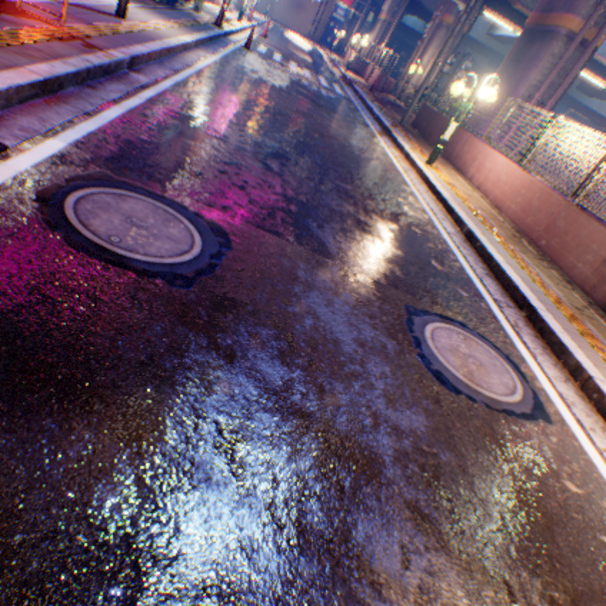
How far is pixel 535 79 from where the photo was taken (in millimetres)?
16032

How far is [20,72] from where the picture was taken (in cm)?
441

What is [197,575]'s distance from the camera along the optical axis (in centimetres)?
167

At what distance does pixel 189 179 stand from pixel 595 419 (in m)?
4.71

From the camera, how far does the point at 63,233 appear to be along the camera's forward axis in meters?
3.01

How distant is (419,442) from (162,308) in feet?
6.14

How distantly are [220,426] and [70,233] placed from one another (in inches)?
69.1

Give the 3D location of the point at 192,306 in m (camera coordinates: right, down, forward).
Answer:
(-0.74, 0.03, 3.02)

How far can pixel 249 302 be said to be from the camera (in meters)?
3.39

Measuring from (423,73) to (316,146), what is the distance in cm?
2331

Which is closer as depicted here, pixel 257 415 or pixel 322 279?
pixel 257 415

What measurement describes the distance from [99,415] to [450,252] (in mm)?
6267

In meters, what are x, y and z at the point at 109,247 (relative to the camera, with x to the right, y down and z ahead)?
(-1.34, -0.37, 3.12)

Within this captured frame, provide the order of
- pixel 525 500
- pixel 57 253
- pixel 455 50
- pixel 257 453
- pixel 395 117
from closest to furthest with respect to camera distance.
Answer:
pixel 257 453, pixel 57 253, pixel 525 500, pixel 395 117, pixel 455 50

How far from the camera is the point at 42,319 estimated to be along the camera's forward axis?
232cm

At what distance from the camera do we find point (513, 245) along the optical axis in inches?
352

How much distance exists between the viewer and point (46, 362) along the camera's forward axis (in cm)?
212

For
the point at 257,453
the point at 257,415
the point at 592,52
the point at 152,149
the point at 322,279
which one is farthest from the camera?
the point at 592,52

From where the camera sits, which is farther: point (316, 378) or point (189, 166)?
point (189, 166)

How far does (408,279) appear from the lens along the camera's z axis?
5.37 meters

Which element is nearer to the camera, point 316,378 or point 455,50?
point 316,378

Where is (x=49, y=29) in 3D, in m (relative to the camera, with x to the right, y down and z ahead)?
(-3.42, -3.66, 6.16)

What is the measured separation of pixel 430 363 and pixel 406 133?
49.1ft
